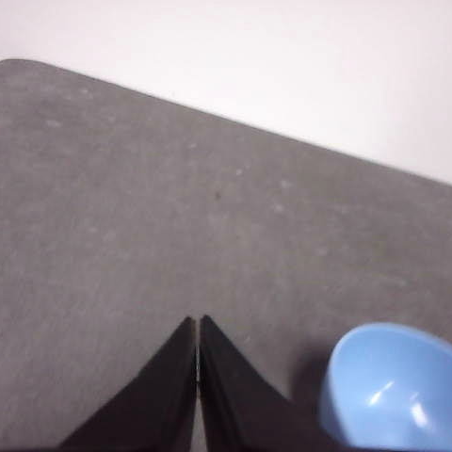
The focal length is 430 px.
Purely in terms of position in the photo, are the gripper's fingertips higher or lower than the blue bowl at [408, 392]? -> Higher.
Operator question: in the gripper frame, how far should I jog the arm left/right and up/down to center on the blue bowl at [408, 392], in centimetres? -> right 14.2, then down 13.8
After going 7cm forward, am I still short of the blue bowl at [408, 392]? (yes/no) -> Yes.
